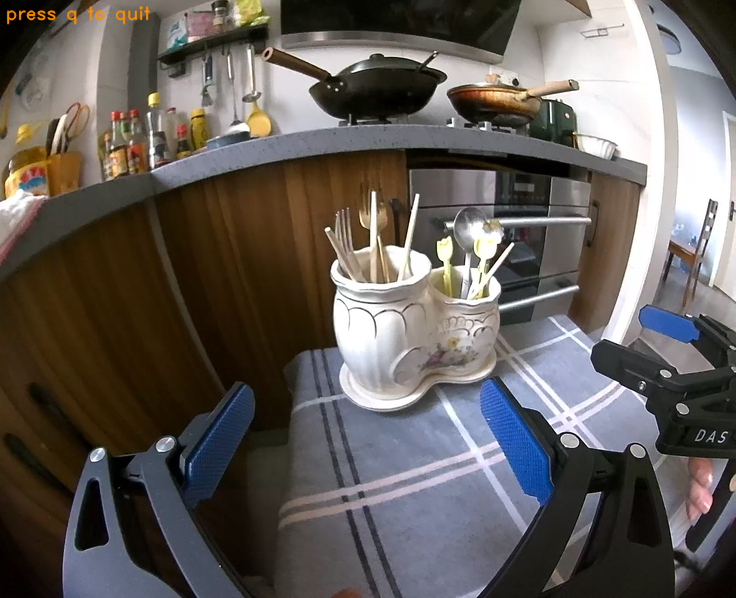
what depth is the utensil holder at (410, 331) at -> 229 millimetres
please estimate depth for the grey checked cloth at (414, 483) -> 214 millimetres
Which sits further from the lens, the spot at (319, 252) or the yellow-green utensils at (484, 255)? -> The spot at (319, 252)
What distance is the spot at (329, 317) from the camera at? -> 584 millimetres
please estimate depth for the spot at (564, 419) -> 242 millimetres
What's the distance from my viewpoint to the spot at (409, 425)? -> 272 millimetres
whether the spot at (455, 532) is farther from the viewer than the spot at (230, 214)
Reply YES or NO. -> NO
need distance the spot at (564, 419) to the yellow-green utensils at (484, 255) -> 209 millimetres
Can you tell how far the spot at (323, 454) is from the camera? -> 247 millimetres
